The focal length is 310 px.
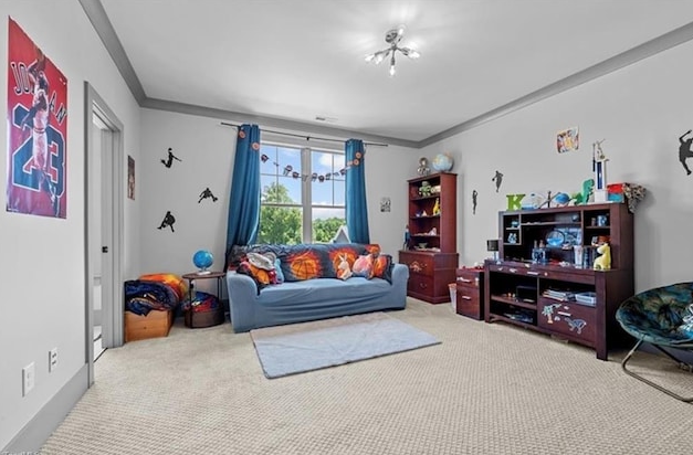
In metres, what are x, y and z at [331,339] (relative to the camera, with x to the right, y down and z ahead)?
(-0.15, 1.07, 2.94)

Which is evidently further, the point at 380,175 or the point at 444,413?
the point at 380,175

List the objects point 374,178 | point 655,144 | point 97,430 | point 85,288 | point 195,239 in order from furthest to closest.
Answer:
point 374,178 > point 195,239 > point 655,144 > point 85,288 > point 97,430

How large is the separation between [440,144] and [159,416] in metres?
4.82

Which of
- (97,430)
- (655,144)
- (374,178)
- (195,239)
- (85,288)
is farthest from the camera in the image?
(374,178)

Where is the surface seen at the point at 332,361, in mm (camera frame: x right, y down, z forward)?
(-114, 1067, 2451)

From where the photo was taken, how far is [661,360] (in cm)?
245

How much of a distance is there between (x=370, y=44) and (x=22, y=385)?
9.99ft

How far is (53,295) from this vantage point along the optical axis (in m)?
1.64

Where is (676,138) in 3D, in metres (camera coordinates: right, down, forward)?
(2.68, -0.72, 2.51)

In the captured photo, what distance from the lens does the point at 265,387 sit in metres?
2.09

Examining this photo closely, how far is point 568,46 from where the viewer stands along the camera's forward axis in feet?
8.67

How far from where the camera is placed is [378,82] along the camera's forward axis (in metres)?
3.29

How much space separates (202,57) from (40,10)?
1369 millimetres

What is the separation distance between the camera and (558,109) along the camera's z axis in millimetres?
3349

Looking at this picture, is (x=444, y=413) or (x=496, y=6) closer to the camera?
(x=444, y=413)

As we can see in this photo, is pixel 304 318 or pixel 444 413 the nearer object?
pixel 444 413

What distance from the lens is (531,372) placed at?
7.41 ft

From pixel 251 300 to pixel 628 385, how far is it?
3.11 meters

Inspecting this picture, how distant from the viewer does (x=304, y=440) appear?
1.55 meters

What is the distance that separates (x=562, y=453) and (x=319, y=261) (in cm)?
307

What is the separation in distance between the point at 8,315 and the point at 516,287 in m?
3.96

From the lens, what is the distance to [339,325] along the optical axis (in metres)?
3.37
